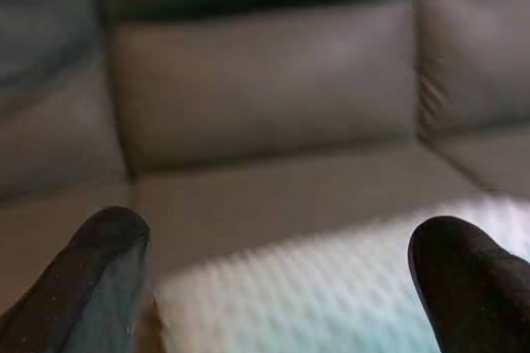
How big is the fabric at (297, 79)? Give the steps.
Physical span ≈ 58.3 cm
Edge pixels: (119, 98), (413, 68)
Apparent span = √((413 - 119)² + (98 - 68)²) = 296 px
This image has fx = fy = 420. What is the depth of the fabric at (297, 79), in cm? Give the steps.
Depth = focal length · physical span / apparent span = 420 · 58.3 / 296 = 82.7 cm
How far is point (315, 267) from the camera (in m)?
0.387
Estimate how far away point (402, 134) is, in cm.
85.4
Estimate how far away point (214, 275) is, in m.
0.404
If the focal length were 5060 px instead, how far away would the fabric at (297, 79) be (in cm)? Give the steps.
Depth = focal length · physical span / apparent span = 5060 · 58.3 / 296 = 996.6 cm
